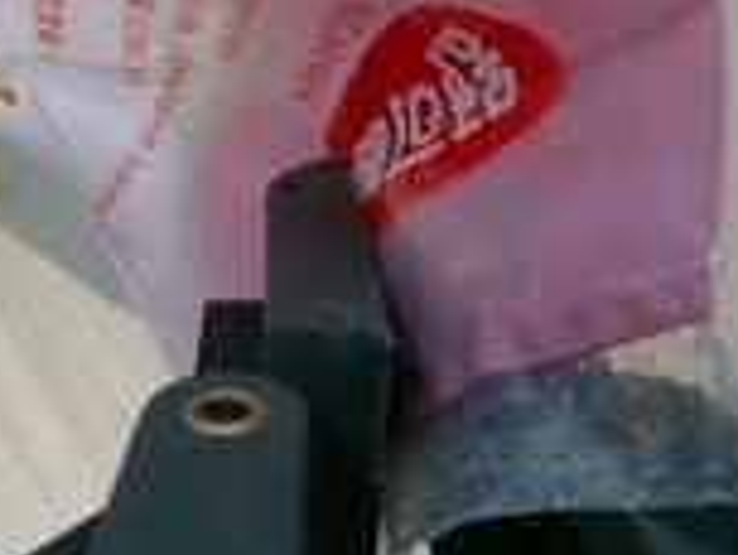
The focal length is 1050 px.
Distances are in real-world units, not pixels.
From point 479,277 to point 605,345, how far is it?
0.012m

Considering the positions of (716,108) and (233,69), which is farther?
(233,69)

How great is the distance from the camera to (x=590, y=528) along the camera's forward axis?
0.073m

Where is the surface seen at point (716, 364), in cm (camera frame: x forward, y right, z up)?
(7.4, 2.3, -0.6)

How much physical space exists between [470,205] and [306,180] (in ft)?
0.081

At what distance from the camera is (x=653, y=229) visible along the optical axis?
0.076 metres

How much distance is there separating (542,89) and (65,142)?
0.276 feet

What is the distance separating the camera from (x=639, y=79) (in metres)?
0.081

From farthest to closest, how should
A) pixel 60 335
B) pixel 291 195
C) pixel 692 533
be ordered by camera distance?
pixel 60 335, pixel 291 195, pixel 692 533

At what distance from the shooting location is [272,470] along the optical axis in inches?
2.71

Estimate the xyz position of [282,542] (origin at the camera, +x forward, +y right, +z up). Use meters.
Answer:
(0.063, -0.005, -0.015)

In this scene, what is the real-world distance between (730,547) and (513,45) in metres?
0.043

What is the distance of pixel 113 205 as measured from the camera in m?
0.148

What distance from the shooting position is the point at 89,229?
15.6cm

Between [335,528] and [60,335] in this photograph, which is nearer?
[335,528]

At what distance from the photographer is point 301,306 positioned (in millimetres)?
82

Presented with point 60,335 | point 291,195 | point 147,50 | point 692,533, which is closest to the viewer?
point 692,533

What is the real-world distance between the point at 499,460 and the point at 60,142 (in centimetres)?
9.4

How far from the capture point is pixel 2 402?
304mm

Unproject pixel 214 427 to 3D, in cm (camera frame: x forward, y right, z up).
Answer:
(7.4, -1.1, -1.0)

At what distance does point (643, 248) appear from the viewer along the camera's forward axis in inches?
3.00

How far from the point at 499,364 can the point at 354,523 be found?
0.055ft

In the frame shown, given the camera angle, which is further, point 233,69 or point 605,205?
point 233,69
